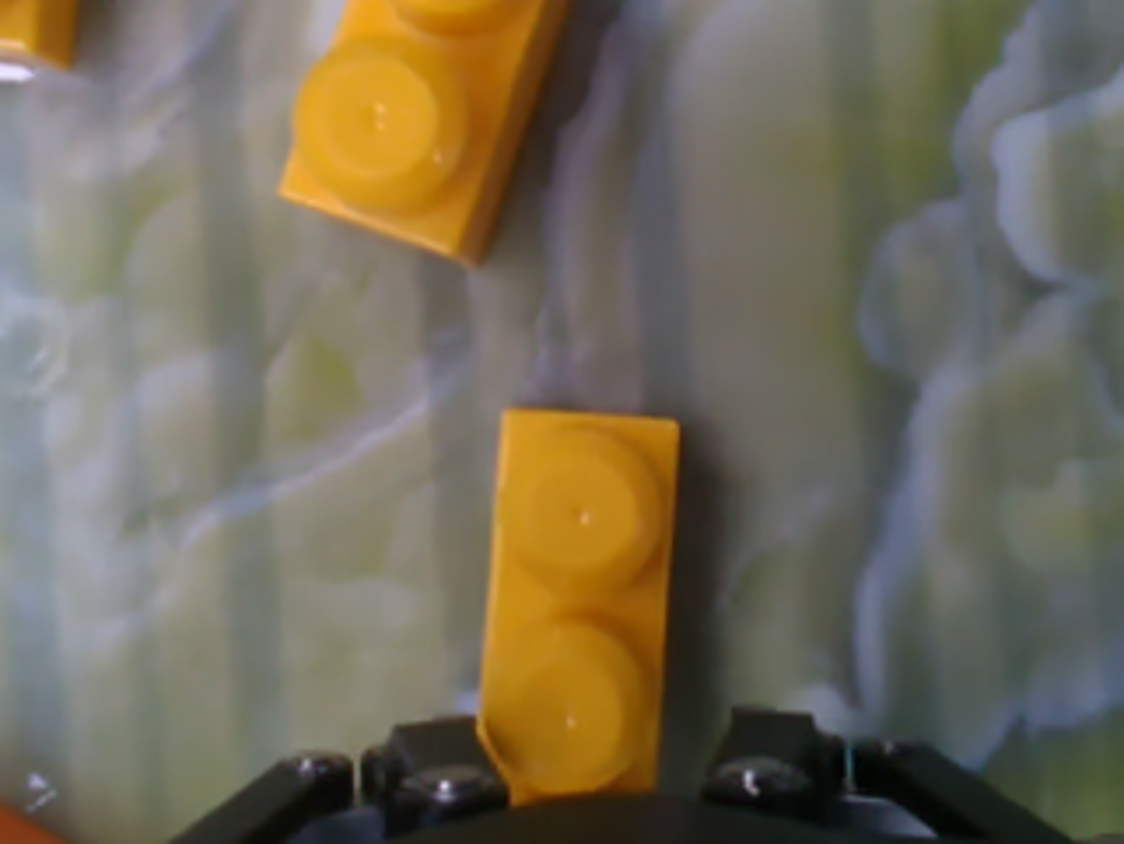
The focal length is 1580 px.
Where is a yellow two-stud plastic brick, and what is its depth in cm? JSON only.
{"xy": [590, 467], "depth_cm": 24.9}
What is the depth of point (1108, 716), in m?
0.291
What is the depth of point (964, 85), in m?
0.297
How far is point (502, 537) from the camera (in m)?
0.253
